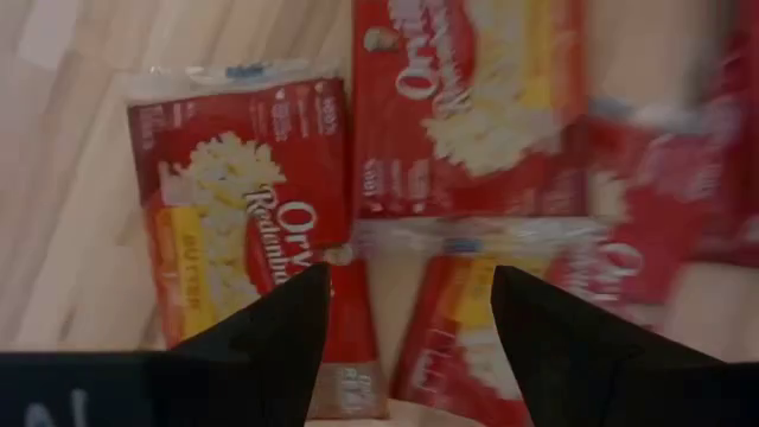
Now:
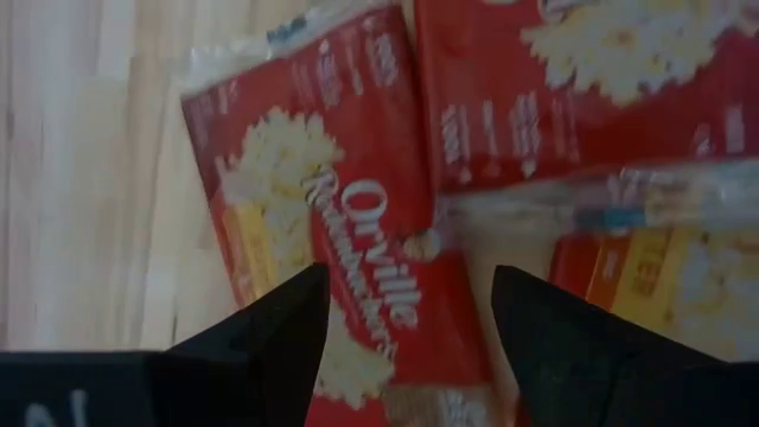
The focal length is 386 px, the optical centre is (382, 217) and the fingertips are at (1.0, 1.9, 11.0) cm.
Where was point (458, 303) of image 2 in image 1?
[360, 299]
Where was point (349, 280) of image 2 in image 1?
[275, 278]
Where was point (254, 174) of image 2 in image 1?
[198, 183]
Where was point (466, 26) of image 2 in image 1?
[388, 107]
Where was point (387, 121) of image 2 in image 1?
[323, 160]
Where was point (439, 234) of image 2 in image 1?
[352, 247]
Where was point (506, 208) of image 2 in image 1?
[401, 233]
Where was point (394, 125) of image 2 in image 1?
[328, 164]
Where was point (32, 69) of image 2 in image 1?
out of view
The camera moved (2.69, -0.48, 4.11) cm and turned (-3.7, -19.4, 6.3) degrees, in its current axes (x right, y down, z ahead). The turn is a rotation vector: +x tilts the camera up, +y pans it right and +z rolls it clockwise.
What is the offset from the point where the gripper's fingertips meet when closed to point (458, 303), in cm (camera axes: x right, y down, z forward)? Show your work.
Match in image 1: (360, 299)
Lens distortion: small
Corrected for the turn = (360, 299) rotated by (3.7, 19.4, -6.3) degrees = (501, 271)
Shift in x = 501 - 458 = 43 px
Pixels from centre = 501 - 382 = 119 px
Depth = (focal length · move right - pixels from centre · move ahead) / shift = (386 · 2.69 - 119 · 4.11) / 43 = (1038.34 - 489.09) / 43 = 549.25 / 43 = 12.8 cm
Right of the camera = (x - centre x) · depth / focal length = (458 - 382) · 12.8 / 386 = 2.5 cm
Down from the camera = (y - centre y) · depth / focal length = (303 - 217) · 12.8 / 386 = 2.9 cm
Offset = (right, down, depth) - fingertips = (2.5, 2.9, 12.8) - (1.0, 1.9, 11.0) = (1.5, 1.0, 1.8) cm
Would the fingertips close on that exact spot? maybe
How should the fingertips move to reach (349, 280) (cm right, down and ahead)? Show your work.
Match in image 1: (275, 278)
Lens distortion: small
Corrected for the turn = (275, 278) rotated by (3.7, 19.4, -6.3) degrees = (414, 255)
Shift in x = 414 - 349 = 65 px
Pixels from centre = 414 - 382 = 32 px
Depth = (focal length · move right - pixels from centre · move ahead) / shift = (386 · 2.69 - 32 · 4.11) / 65 = (1038.34 - 131.52) / 65 = 906.82 / 65 = 14.0 cm
Right of the camera = (x - centre x) · depth / focal length = (349 - 382) · 14.0 / 386 = -1.2 cm
Down from the camera = (y - centre y) · depth / focal length = (280 - 217) · 14.0 / 386 = 2.3 cm
Offset = (right, down, depth) - fingertips = (-1.2, 2.3, 14.0) - (1.0, 1.9, 11.0) = (-2.2, 0.4, 3.0) cm
Would the fingertips close on that exact spot? no
